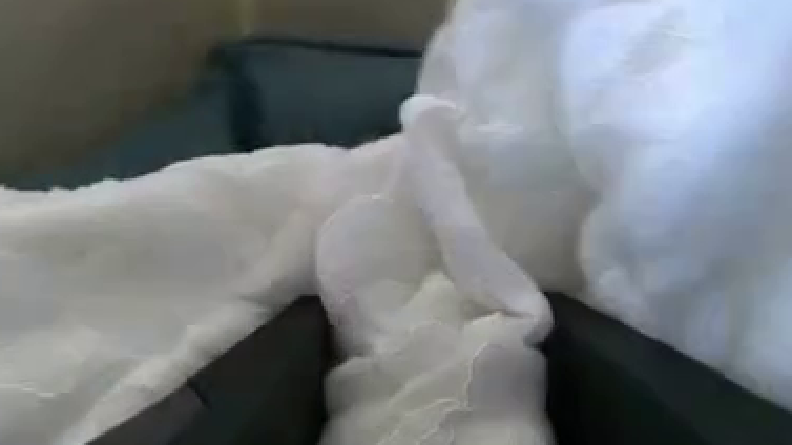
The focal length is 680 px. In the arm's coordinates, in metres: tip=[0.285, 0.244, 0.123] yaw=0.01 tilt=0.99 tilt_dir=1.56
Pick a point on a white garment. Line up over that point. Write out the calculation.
White garment: at (692, 156)
Going straight down, the gripper lands at: (423, 326)
Offset right in the picture ≈ 0.028 m
Offset up in the picture ≈ 0.003 m
Picture right, in the arm's axes = (cos(yaw), sin(yaw)) = (cos(0.01), sin(0.01)) = (1.000, 0.010)
Picture up, in the arm's axes = (-sin(yaw), cos(yaw)) = (-0.010, 1.000)
Move = offset right * picture right + offset up * picture up = 0.028 * (1.000, 0.010) + 0.003 * (-0.010, 1.000) = (0.028, 0.003) m
New position = tip + move = (0.285, 0.244) + (0.028, 0.003) = (0.313, 0.247) m
Length of the move = sqrt(0.028^2 + 0.003^2) = 0.028 m
Lined up to begin with (within 0.02 m)? 0.028 >= 0.02, so no
